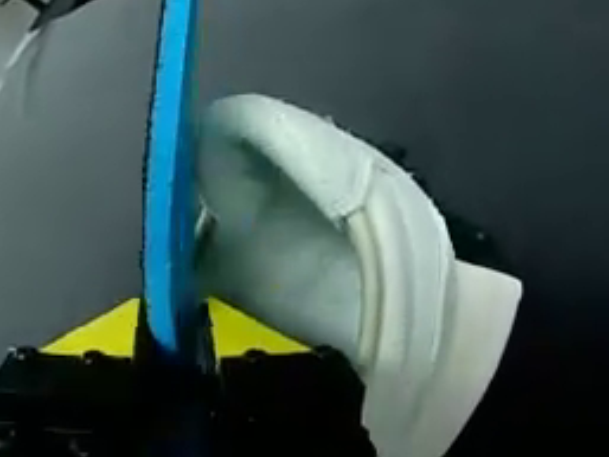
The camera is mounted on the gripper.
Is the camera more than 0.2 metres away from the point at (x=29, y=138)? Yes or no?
yes
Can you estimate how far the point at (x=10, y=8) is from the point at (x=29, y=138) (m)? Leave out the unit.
2.207
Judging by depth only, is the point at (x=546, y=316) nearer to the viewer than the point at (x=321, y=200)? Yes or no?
no
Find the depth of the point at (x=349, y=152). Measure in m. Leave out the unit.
0.119
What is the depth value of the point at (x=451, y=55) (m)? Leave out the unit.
0.237
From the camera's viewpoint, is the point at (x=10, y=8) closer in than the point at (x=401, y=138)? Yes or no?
no
